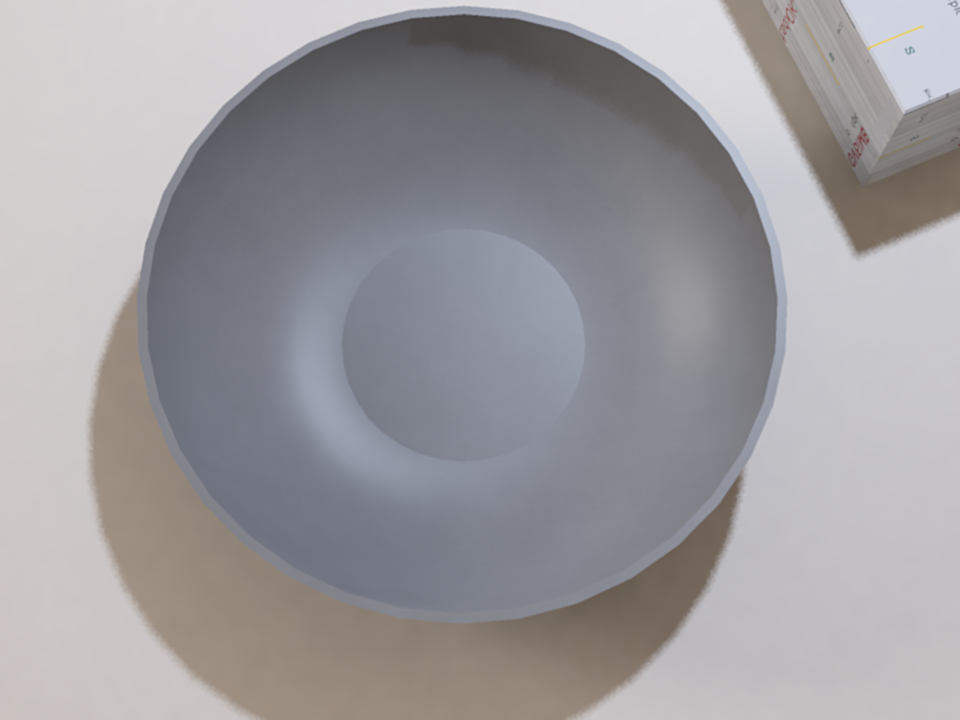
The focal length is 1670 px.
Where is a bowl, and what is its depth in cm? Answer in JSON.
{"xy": [462, 314], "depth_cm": 55.4}
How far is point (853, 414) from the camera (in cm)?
54.9
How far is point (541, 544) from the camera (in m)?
0.52
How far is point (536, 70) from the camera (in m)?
0.55
